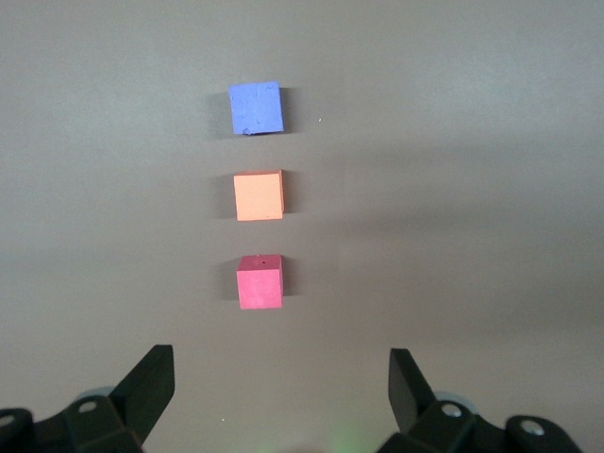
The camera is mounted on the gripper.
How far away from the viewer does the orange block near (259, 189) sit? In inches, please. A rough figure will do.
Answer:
Estimated at 19 in.
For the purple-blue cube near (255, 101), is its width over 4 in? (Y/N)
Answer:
N
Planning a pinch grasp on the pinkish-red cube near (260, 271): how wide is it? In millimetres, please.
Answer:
I'd put it at 61 mm.
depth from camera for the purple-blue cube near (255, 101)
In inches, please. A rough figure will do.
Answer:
18 in from the camera.
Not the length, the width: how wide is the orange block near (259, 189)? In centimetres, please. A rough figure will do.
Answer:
roughly 6 cm
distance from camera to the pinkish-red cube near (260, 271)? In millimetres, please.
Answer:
Roughly 509 mm from the viewpoint.
